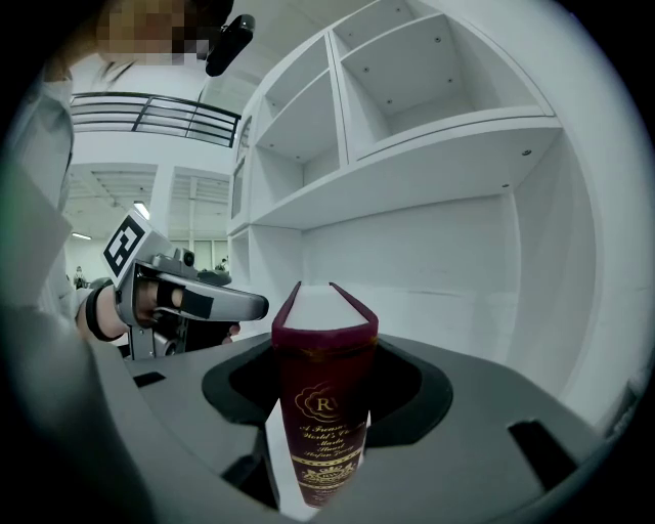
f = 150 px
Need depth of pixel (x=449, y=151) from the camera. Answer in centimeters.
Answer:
About 14.3 cm from the camera.
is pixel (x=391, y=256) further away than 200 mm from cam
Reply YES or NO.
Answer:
YES
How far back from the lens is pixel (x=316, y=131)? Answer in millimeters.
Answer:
It's roughly 466 mm from the lens.
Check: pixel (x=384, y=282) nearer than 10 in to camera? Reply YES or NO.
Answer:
NO
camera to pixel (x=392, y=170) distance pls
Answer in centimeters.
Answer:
Its depth is about 20.6 cm.
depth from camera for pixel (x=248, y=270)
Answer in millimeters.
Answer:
About 739 mm.
